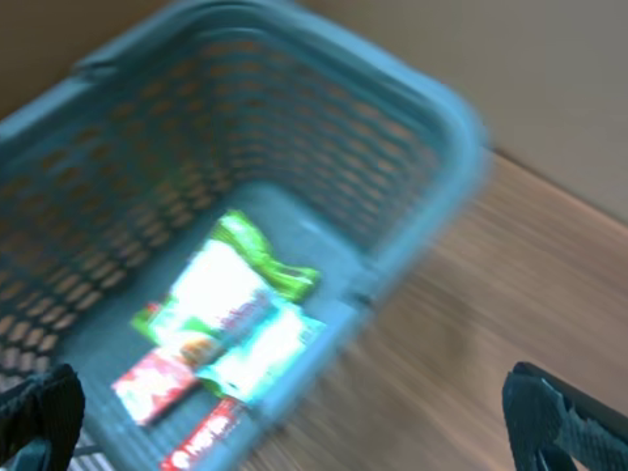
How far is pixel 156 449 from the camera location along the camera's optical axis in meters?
0.428

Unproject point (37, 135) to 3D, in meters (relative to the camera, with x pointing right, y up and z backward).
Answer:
(-0.220, 0.080, -0.327)

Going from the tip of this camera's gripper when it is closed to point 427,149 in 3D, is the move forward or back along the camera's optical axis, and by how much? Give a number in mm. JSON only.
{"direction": "forward", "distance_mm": 246}

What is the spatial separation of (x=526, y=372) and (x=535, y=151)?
1.968ft

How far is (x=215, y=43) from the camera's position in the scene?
394mm

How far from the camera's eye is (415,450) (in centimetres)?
46.1

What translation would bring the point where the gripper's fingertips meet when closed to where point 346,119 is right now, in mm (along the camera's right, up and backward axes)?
(34, 140, -296)

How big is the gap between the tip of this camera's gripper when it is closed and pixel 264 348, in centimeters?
35.7

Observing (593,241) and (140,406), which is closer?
(140,406)

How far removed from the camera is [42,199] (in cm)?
36.4

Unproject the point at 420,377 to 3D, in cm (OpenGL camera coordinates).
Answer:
(12.3, -16.5, -49.6)

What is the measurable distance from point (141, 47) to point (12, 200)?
0.168 metres

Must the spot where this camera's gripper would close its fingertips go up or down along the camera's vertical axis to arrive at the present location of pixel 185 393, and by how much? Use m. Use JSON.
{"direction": "down", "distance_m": 0.137}

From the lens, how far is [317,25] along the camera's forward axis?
13.83 inches

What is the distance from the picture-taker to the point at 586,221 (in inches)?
23.31

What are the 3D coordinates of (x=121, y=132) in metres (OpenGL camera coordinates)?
(-0.179, 0.095, -0.385)

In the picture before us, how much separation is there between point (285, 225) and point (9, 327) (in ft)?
1.044

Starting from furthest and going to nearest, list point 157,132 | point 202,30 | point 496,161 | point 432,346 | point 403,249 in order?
point 496,161 > point 432,346 > point 157,132 > point 202,30 > point 403,249

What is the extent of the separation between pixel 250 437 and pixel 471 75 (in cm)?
54.6

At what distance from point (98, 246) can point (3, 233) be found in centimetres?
9.9

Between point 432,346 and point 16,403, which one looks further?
point 432,346

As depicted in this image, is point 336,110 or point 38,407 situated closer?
point 38,407

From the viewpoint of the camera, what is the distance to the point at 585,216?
595 millimetres

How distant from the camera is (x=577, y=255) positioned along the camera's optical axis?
0.568 meters

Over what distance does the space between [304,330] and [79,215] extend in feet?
0.835

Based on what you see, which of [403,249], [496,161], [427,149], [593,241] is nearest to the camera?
[403,249]

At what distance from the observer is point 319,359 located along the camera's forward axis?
0.235m
